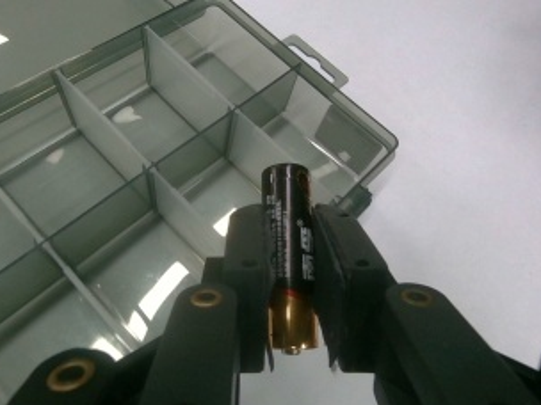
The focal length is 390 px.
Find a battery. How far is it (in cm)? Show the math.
Position in the image: (285, 178)
Endpoints: (284, 163), (295, 353)
Size in the image = √((295 - 284)² + (353 - 163)²) = 190 px
Physical size ≈ 5.1 cm
Depth = focal length × physical size / size in the image = 390 × 5.1 / 190 = 10.5 cm
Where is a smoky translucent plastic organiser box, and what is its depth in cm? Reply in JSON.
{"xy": [56, 203], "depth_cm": 18.5}
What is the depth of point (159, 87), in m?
0.21
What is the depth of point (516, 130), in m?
0.26
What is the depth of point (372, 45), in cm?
27.0
